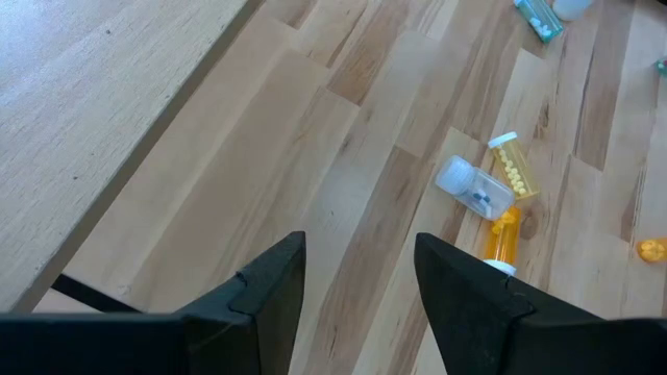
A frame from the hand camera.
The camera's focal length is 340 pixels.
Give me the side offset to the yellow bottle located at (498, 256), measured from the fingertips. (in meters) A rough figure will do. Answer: Right 0.13 m.
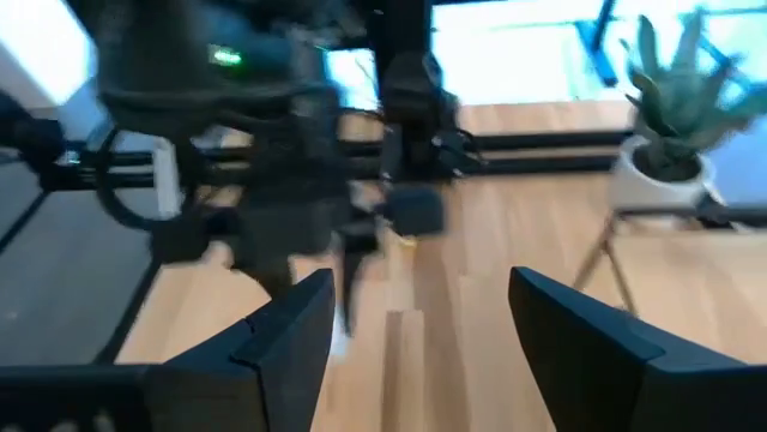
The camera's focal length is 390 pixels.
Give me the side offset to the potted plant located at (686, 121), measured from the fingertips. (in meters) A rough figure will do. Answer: Right 0.30 m.
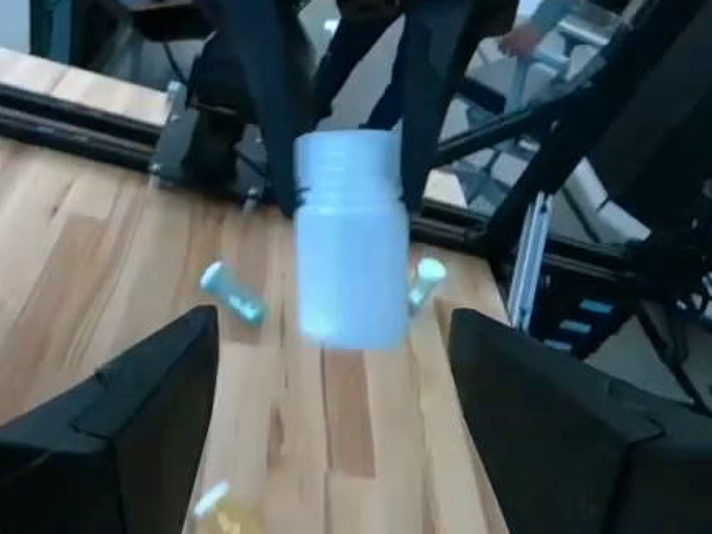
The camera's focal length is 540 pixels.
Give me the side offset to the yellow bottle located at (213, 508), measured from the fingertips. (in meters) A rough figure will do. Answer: Left 0.06 m.
